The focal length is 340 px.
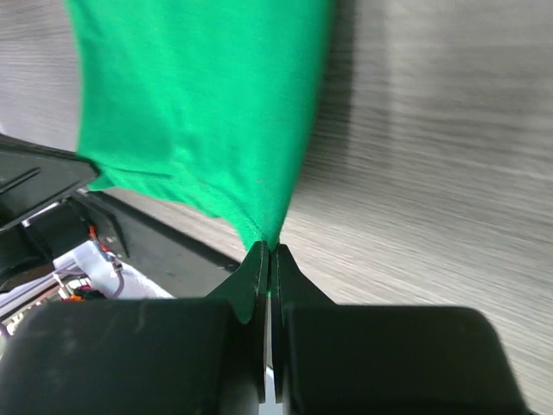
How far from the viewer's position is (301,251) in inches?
7.99

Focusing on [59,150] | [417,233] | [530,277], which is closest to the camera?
[530,277]

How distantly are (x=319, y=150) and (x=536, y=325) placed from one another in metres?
0.111

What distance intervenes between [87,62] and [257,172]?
15.7cm

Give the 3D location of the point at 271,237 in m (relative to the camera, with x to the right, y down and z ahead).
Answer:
(-0.003, 0.014, 0.159)

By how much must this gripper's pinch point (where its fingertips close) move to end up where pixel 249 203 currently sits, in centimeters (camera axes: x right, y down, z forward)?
(-1.3, -2.0, 3.8)

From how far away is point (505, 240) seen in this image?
0.120 meters

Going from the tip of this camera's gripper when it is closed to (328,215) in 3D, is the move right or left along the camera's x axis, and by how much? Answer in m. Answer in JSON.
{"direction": "right", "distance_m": 0.029}

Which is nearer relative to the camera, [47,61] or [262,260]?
[262,260]

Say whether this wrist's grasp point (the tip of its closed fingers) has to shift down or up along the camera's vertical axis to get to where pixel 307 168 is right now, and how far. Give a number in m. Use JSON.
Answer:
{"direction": "up", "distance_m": 0.037}

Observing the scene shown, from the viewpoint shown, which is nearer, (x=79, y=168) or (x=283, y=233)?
(x=283, y=233)

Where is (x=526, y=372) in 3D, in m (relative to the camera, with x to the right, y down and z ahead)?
(0.107, 0.071, 0.144)

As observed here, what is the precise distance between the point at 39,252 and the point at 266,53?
40.3 cm

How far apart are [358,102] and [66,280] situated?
0.794 meters

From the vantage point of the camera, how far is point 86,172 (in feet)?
0.795

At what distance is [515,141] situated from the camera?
10.3 cm

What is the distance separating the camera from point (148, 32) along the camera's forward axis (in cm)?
18.5

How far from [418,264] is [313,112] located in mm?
82

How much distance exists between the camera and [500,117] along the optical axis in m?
0.102

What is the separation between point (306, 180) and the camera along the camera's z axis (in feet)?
0.559

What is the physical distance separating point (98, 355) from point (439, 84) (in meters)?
0.117

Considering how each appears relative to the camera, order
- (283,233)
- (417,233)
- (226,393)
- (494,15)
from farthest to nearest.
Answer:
(283,233)
(417,233)
(494,15)
(226,393)

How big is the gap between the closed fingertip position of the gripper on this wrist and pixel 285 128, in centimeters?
5.4

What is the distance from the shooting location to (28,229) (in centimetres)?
40.7

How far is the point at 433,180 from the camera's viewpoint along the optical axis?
127 millimetres

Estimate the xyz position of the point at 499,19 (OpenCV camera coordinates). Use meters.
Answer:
(0.060, -0.051, 0.091)
